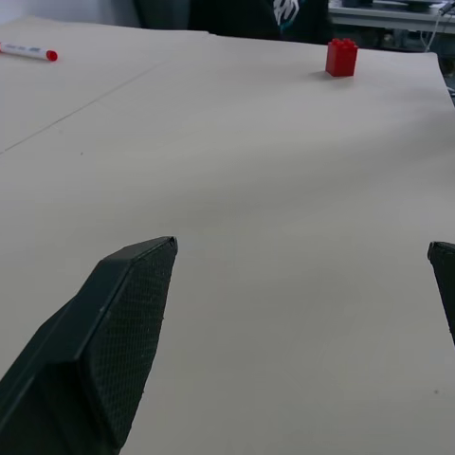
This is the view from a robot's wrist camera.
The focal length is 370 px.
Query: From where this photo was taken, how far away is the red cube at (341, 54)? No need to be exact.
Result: Around 0.53 metres.
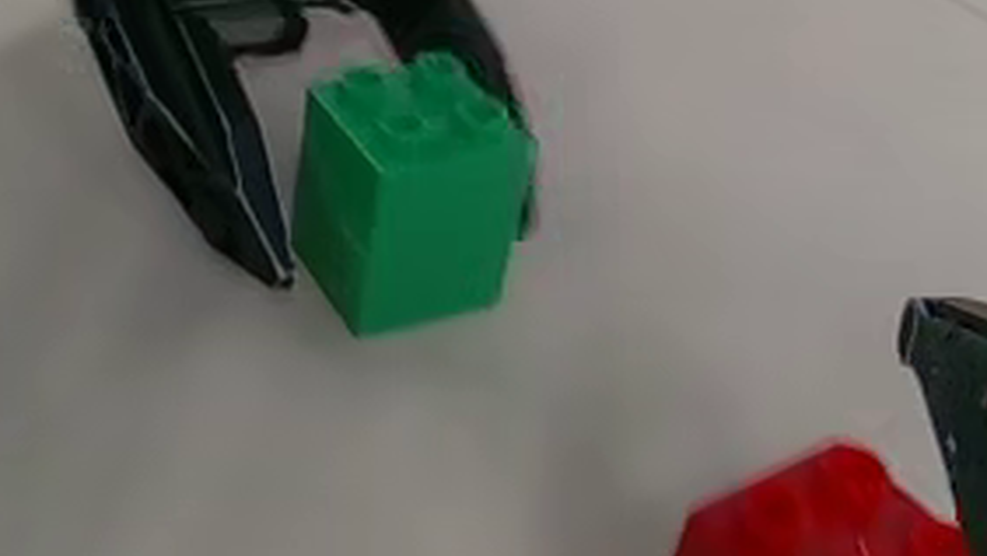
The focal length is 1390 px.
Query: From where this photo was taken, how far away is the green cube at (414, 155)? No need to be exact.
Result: Around 0.24 metres.
